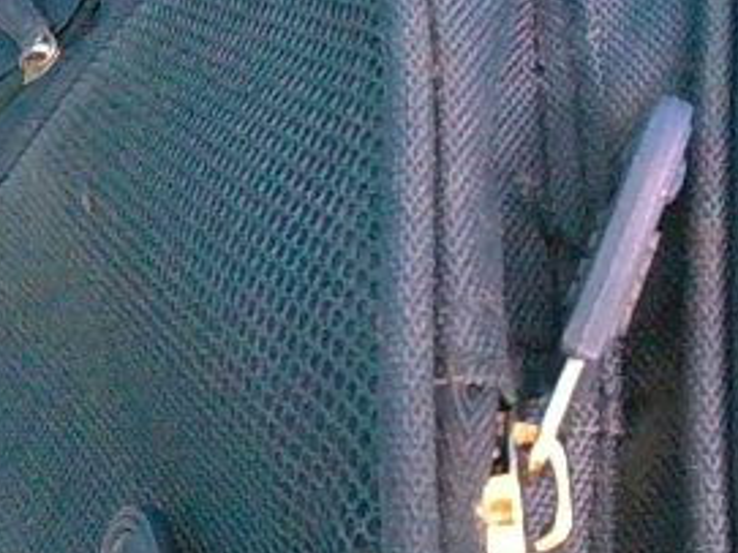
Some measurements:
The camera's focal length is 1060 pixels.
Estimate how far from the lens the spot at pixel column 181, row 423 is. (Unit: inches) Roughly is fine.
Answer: 5
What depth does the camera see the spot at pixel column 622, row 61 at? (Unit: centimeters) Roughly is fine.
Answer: 11
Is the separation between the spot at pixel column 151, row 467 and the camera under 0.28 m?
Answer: yes
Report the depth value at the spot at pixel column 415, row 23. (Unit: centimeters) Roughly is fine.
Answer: 10
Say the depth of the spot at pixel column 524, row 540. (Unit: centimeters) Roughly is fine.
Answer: 9
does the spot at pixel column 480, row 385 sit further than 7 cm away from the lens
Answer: yes
